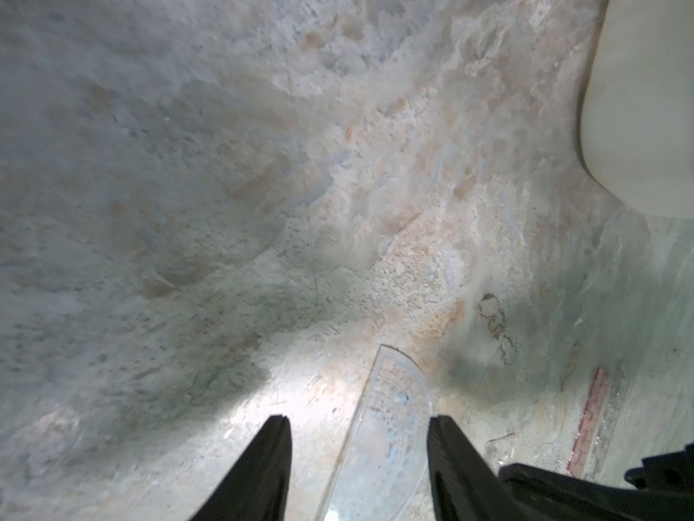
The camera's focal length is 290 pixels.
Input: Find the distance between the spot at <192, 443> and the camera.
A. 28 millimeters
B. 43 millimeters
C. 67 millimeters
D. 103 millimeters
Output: D
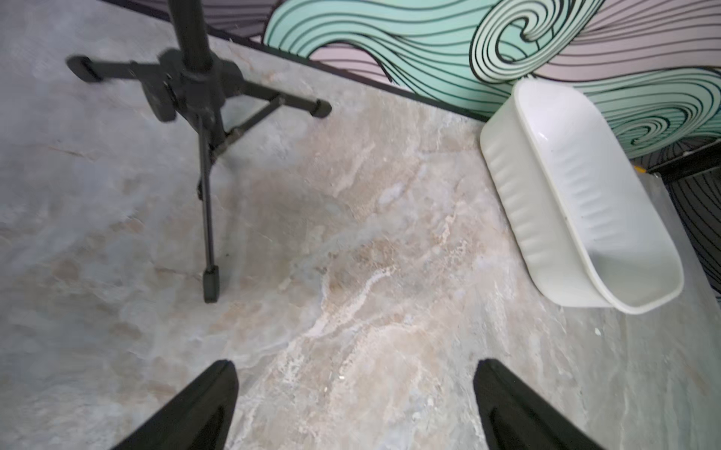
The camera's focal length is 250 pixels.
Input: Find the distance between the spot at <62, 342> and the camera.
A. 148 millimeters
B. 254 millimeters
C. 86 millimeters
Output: A
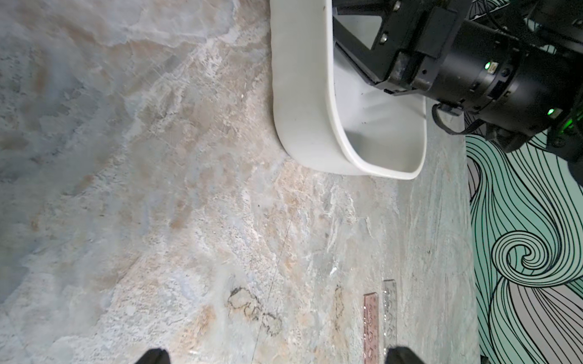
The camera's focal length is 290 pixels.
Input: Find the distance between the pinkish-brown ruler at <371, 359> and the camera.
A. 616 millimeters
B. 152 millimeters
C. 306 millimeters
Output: C
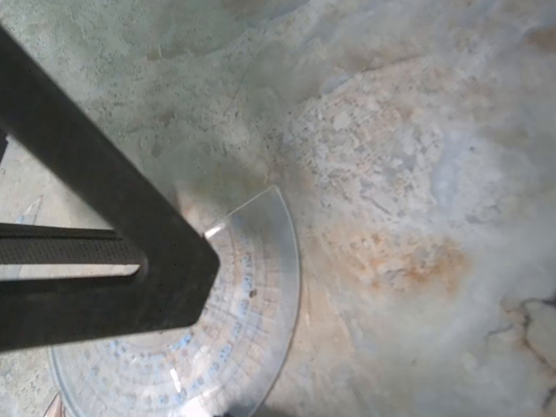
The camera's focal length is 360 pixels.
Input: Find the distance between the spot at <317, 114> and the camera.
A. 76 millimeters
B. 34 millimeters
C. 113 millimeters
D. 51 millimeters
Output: C
